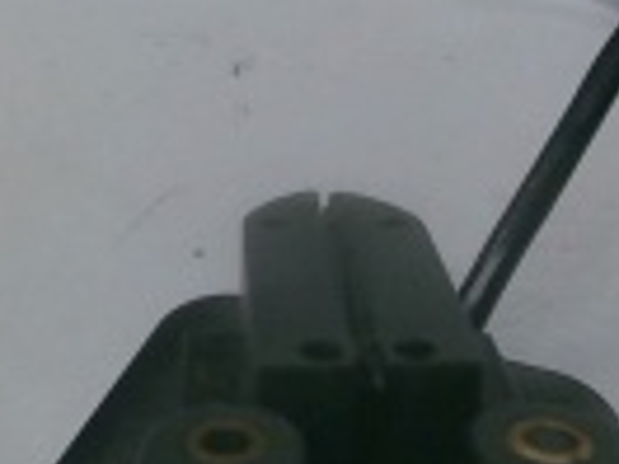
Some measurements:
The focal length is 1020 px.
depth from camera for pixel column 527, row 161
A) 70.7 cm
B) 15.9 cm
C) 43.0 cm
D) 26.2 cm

D)

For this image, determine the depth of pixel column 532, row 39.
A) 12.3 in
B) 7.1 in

A)

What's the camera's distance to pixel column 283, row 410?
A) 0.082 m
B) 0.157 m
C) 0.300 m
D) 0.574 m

A)

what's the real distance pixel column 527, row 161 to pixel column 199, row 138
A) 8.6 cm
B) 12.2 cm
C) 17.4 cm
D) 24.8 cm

A)

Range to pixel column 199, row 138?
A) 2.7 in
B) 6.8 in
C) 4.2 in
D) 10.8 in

D)

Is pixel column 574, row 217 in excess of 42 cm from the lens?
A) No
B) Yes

A)

